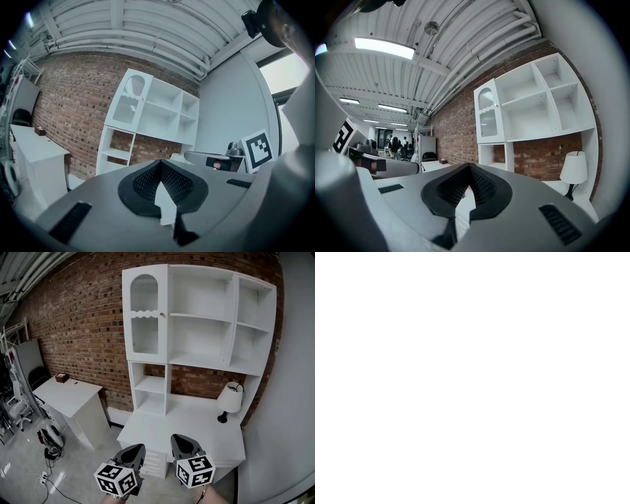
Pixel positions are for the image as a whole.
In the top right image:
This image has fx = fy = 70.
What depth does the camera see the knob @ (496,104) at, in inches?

Around 25.1 in.

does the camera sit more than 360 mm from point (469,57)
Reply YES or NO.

YES.

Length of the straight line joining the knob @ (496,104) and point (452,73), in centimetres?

It's about 115.0 cm.

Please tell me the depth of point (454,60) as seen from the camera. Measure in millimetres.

Depth: 1248 mm.

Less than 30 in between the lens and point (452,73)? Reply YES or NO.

NO.

